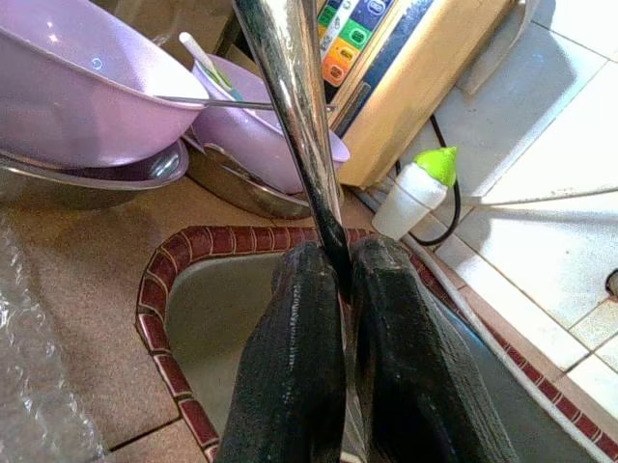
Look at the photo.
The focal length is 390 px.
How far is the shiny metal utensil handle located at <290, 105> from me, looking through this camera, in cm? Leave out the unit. 8.0
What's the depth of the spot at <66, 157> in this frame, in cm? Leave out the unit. 15.0
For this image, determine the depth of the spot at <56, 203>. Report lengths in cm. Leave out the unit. 15.4
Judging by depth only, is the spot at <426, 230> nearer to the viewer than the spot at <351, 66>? No
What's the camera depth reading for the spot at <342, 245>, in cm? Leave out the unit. 9.4
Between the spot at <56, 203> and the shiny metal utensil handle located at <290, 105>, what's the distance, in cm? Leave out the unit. 12.3
